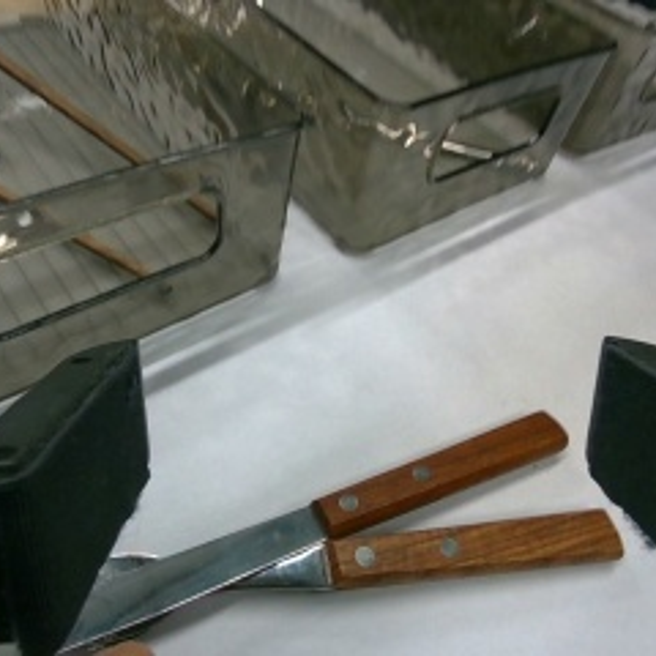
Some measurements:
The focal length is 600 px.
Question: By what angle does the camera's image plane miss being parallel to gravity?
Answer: 49 deg.

